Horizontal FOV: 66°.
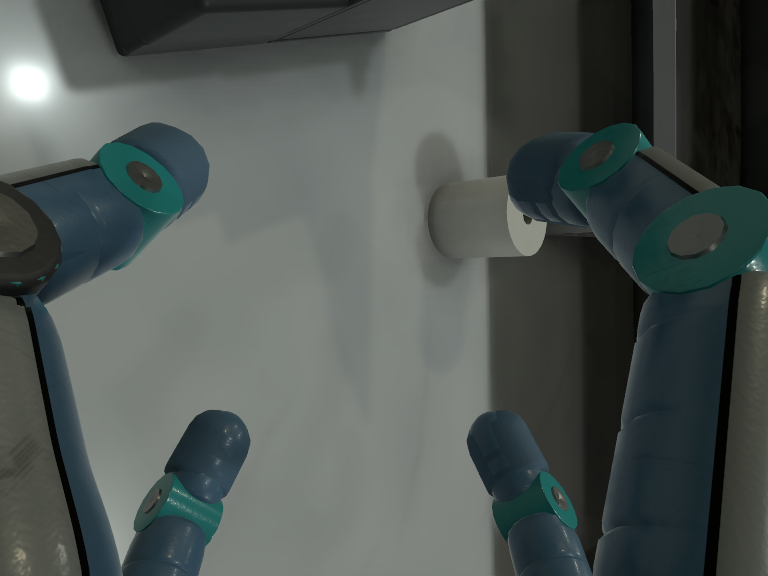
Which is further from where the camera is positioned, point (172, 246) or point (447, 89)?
point (447, 89)

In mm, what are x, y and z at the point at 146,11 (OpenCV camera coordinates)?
(-83, -96, 206)

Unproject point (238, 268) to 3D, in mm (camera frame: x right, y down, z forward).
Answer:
(-67, -9, 272)

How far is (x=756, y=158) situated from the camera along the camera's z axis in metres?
0.576

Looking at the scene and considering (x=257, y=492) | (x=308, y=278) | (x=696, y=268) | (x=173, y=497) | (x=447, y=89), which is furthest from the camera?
(x=447, y=89)

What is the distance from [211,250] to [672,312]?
229mm

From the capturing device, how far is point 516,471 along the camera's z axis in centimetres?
13.3

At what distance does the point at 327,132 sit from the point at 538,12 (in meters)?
0.275

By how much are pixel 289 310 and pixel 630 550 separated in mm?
256

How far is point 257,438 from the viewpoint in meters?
0.280

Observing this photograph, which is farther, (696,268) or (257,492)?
(257,492)

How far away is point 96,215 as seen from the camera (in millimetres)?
73

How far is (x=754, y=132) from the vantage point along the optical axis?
0.576 m

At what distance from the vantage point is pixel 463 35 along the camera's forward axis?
0.405m

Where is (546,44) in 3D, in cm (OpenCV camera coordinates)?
(13.6, -20.5, 49.7)

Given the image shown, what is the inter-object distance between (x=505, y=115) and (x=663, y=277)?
411 millimetres

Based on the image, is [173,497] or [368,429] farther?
[368,429]

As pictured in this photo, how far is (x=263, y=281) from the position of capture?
0.282 meters

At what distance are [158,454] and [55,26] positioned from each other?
167 mm

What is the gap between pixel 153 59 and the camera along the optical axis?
0.240 meters

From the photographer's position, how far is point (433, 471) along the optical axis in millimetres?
384

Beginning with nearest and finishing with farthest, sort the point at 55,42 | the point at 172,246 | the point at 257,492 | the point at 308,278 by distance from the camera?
the point at 55,42, the point at 172,246, the point at 257,492, the point at 308,278

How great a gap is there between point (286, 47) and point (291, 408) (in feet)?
0.586
